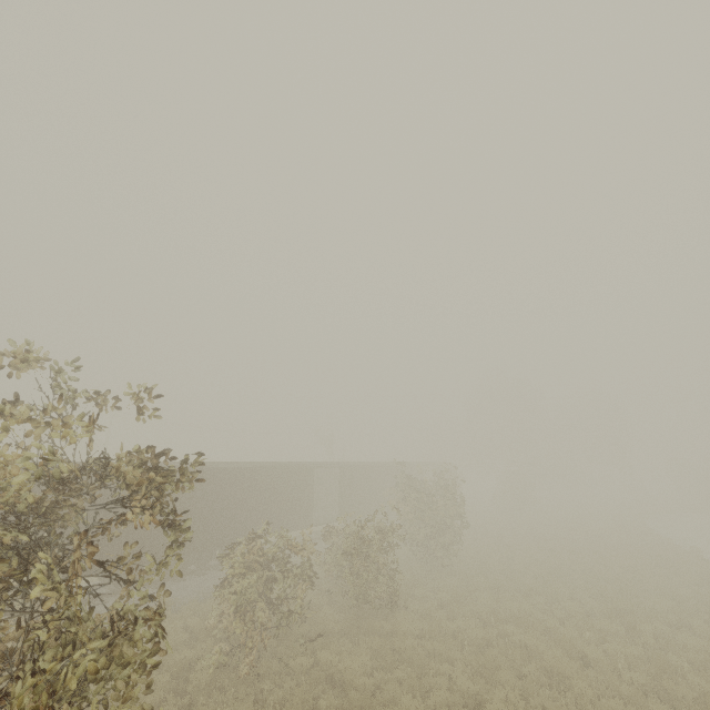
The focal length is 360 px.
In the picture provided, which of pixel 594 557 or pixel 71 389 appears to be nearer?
pixel 71 389

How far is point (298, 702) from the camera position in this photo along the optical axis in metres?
8.05

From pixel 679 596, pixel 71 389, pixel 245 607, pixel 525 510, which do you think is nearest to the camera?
pixel 71 389

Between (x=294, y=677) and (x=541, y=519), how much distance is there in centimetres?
3159

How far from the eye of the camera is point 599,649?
405 inches

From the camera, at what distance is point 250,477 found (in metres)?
19.1

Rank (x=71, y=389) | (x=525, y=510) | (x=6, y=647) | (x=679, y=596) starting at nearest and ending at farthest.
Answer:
(x=6, y=647) < (x=71, y=389) < (x=679, y=596) < (x=525, y=510)

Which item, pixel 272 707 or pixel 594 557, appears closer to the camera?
pixel 272 707

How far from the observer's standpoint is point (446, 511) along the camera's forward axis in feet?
71.1

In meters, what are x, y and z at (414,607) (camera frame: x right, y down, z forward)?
(2.26, 9.60, 13.51)

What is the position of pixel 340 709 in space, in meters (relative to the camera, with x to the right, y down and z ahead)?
(-0.35, 8.19, 8.20)

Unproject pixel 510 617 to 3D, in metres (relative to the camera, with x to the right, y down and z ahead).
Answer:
(5.72, 9.64, 13.04)

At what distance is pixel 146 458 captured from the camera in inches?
202

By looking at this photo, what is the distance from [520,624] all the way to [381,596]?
15.5 ft

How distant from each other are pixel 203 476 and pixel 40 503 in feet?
42.2

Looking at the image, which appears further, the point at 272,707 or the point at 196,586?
the point at 196,586

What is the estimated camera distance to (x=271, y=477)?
20234mm

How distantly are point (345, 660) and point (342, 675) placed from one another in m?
0.54

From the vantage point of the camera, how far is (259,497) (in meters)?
19.4
